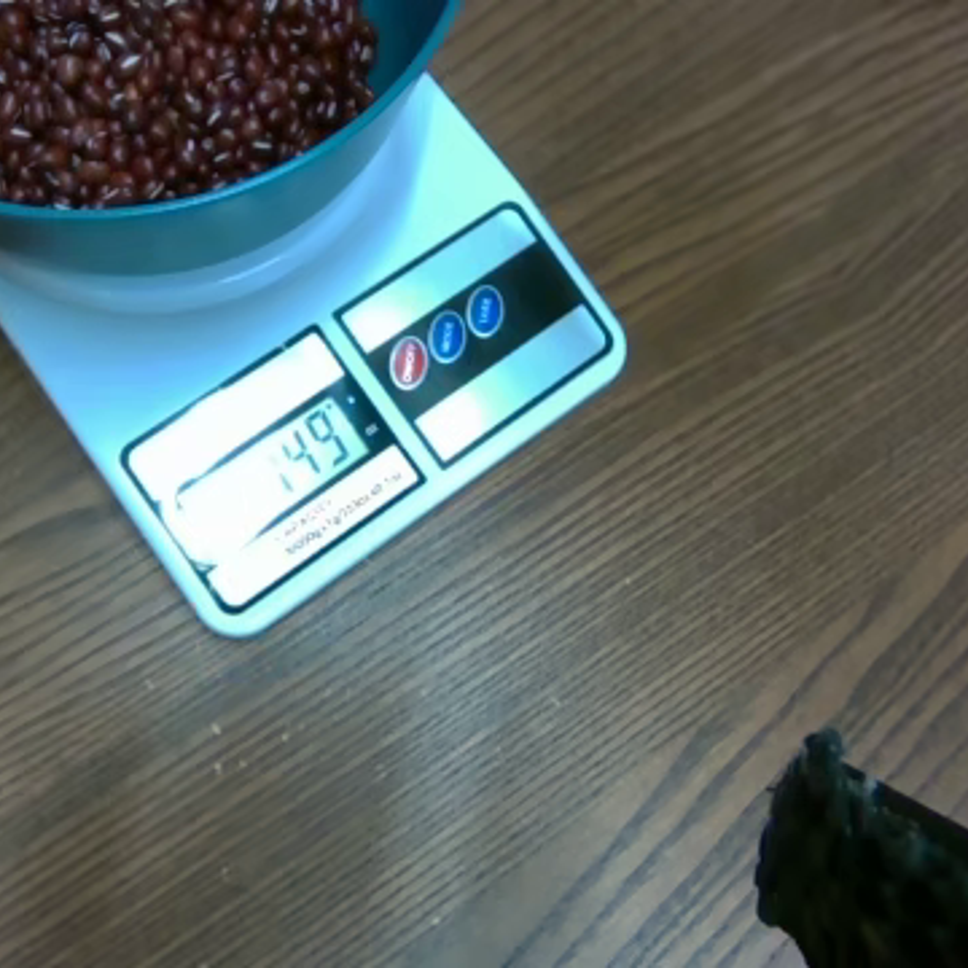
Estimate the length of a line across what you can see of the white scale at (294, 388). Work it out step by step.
True span ≈ 14.9 cm
Opposite edges: (82, 441), (495, 159)
Span in pixels = √((495 − 82)² + (441 − 159)²) = 500 px
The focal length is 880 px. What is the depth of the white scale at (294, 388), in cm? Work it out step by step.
Depth = focal length × true span / span in pixels = 880 × 14.9 / 500 = 26.2 cm
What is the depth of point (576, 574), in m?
0.263
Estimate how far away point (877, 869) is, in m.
0.079
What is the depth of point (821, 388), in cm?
28.3
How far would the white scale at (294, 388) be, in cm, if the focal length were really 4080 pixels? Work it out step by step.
Depth = focal length × true span / span in pixels = 4080 × 14.9 / 500 = 121.6 cm
